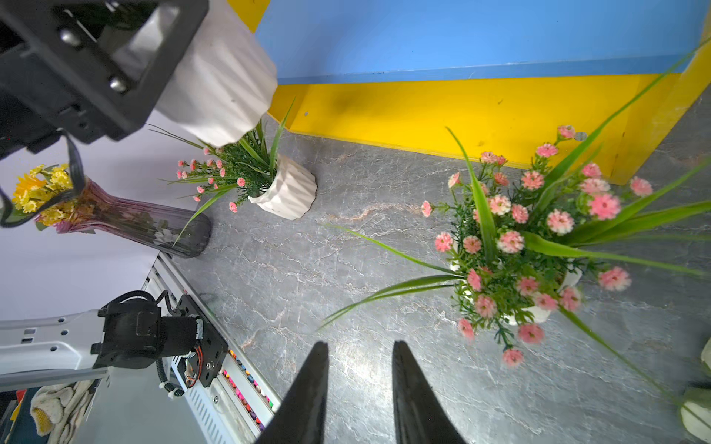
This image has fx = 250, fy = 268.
* **the pink plant at x=530, y=245 z distance from camera:** 14.0 centimeters
* **pixel x=456, y=43 depth estimate:** 19.2 centimeters
* **pixel x=583, y=34 vs pixel x=510, y=401 nearer:** pixel x=583, y=34
* **camera-to-pixel x=294, y=249 distance:** 41.7 centimeters
* **viewer distance to pixel x=192, y=297:** 52.5 centimeters
